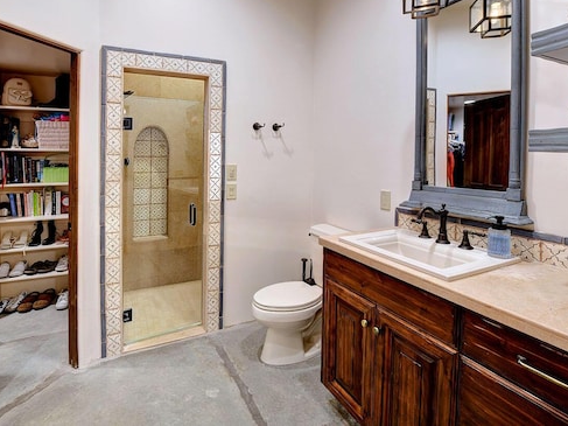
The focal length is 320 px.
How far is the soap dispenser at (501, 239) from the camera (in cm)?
140.1
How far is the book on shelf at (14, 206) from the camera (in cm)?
300.2
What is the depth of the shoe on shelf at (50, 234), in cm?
319.5
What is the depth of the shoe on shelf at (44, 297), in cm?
304.0
